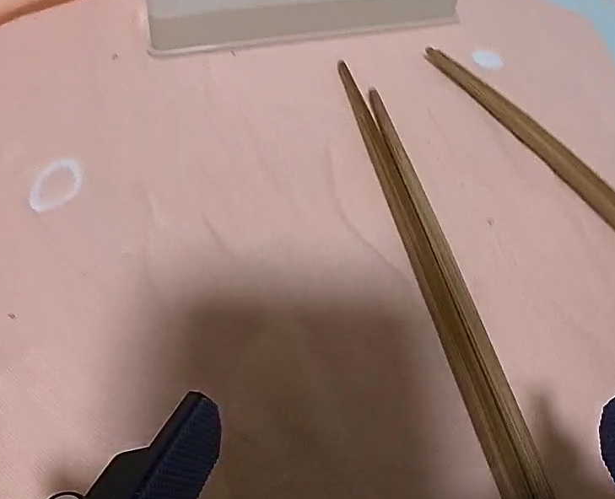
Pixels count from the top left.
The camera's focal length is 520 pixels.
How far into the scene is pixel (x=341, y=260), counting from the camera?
0.176 m
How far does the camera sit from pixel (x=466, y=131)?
0.224 m
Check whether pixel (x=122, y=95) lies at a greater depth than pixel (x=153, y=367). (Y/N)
Y
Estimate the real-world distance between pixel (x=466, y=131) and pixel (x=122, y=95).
0.167 m
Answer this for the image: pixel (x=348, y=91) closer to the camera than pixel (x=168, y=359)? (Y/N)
N
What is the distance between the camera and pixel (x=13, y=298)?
0.163 m
